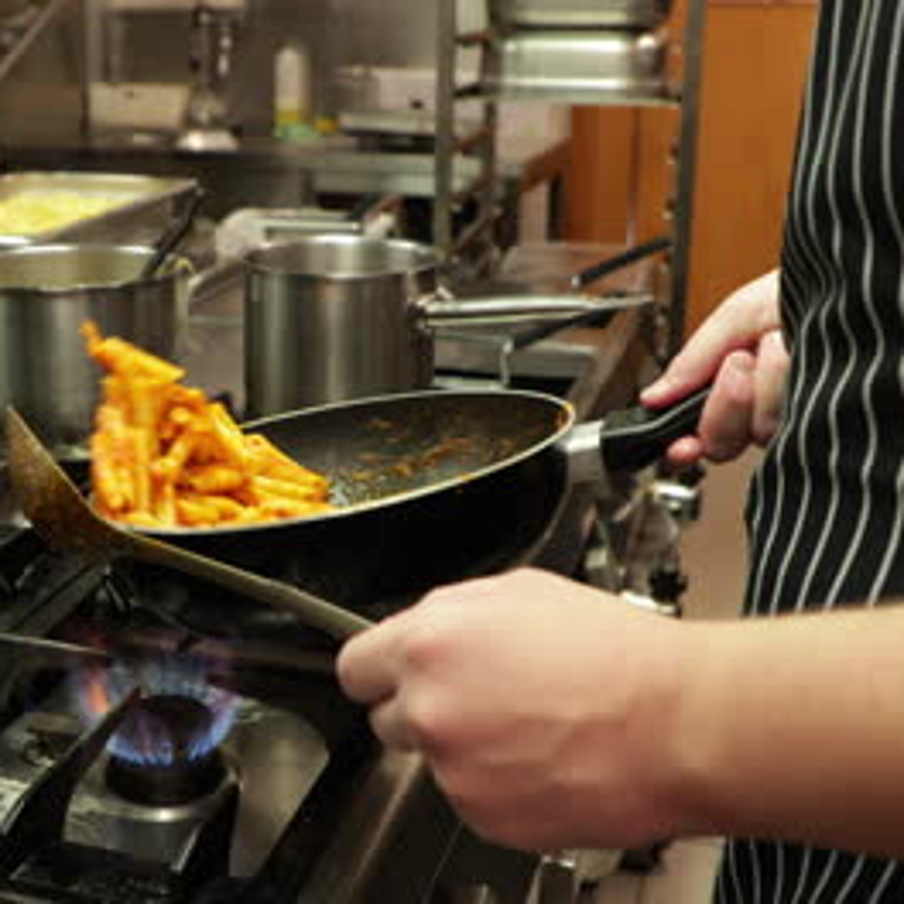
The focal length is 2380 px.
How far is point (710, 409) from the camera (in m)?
1.517
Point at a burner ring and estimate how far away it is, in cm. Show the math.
Pixel: (166, 755)
Edge pixels: (121, 796), (207, 707)
Span in the image = √((207 − 121)² + (796 − 707)²) = 124 px
Physical span ≈ 7.3 cm
Distance = focal length × physical span / span in the image = 2380 × 7.3 / 124 = 140.1 cm
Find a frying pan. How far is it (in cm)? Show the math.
Pixel: (429, 487)
Edge pixels: (135, 529), (703, 405)
Span in the image = √((703 − 135)² + (529 − 405)²) = 581 px
Physical span ≈ 37.2 cm
Distance = focal length × physical span / span in the image = 2380 × 37.2 / 581 = 152.4 cm
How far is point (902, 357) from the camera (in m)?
1.233
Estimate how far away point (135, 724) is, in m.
1.428
